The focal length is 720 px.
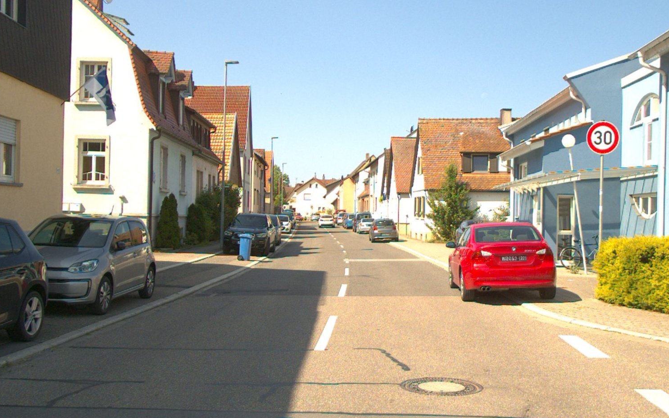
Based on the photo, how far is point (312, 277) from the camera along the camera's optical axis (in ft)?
67.0

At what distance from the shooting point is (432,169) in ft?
152

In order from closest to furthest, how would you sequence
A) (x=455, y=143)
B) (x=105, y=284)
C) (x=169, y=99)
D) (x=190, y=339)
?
(x=190, y=339) → (x=105, y=284) → (x=169, y=99) → (x=455, y=143)

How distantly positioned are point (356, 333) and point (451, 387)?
10.6 feet

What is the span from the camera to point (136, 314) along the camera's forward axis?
11722mm

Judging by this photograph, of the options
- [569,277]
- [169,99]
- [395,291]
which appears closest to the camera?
[395,291]

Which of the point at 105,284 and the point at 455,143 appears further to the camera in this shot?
the point at 455,143

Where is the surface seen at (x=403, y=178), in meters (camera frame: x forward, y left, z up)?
(59.74, -5.69, 2.38)

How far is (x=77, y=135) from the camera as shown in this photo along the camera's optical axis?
91.4 ft

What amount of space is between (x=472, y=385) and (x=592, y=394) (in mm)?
1089

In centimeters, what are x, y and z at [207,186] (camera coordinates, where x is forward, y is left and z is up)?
(4183, 729, 126)

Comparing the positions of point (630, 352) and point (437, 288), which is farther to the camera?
point (437, 288)

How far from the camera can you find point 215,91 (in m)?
64.4

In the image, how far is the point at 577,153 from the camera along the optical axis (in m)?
23.1

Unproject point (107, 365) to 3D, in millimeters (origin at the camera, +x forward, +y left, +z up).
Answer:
(7562, 2359, -1549)

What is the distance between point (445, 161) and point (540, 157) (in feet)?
74.6

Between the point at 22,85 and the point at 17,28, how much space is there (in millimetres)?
1171

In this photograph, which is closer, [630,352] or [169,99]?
[630,352]

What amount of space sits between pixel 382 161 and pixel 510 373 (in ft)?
230

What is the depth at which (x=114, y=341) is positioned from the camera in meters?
9.14

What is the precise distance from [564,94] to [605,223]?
4.44m

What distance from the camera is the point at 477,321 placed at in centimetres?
1125

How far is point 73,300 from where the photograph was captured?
422 inches
